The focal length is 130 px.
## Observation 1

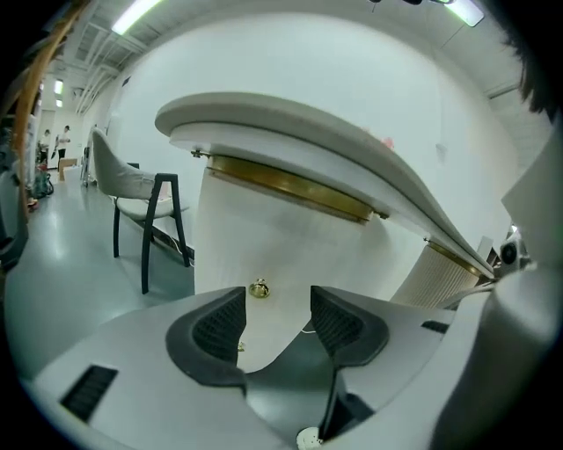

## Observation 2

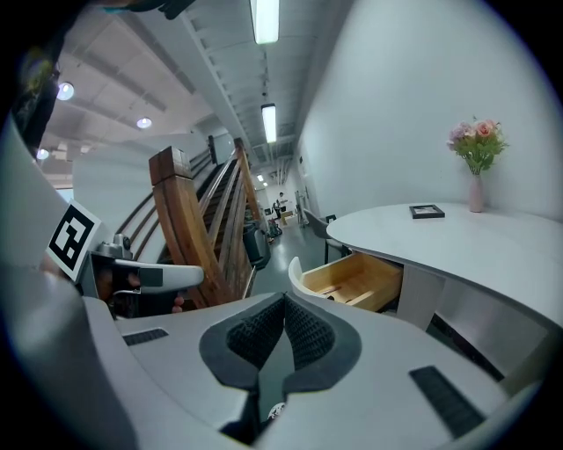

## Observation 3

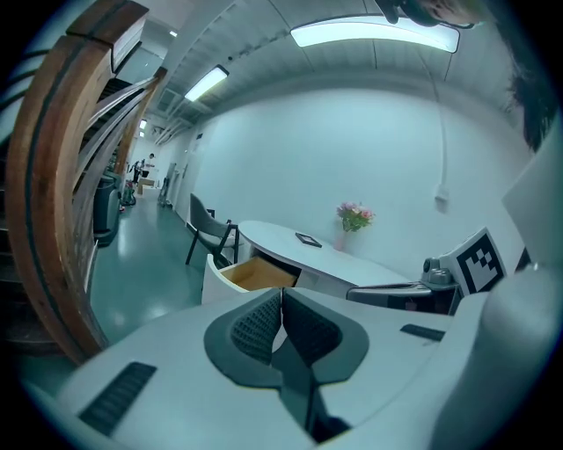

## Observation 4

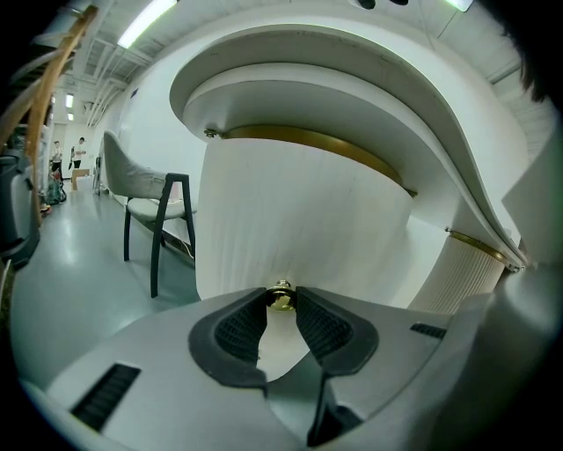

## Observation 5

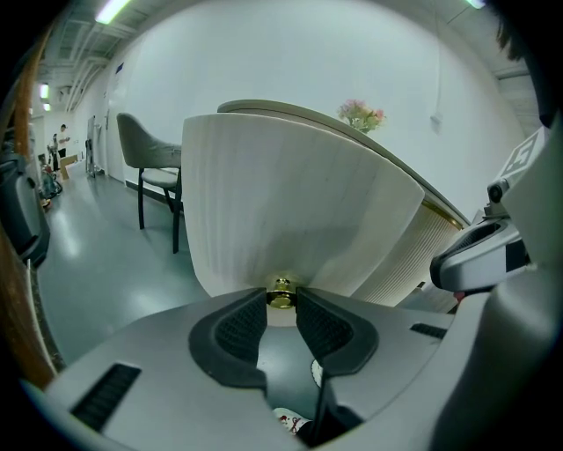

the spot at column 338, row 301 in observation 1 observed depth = 6.3 cm.
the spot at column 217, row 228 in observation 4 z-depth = 12.8 cm.
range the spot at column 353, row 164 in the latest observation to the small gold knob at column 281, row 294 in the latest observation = 10.8 cm.
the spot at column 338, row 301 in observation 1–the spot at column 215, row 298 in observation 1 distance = 6.9 cm.
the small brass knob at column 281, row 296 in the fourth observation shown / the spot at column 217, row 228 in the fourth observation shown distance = 9.0 cm.
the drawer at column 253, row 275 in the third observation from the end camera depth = 66.1 cm.
